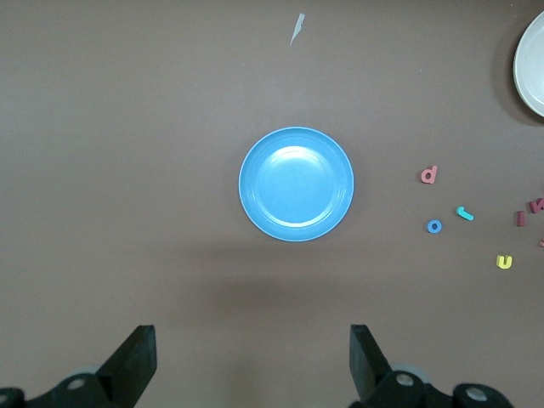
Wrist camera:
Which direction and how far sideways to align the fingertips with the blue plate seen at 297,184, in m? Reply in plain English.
The side offset from the fingertips to the blue plate seen at 297,184 works out to 0.049 metres right.
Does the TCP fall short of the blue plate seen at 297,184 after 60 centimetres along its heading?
no
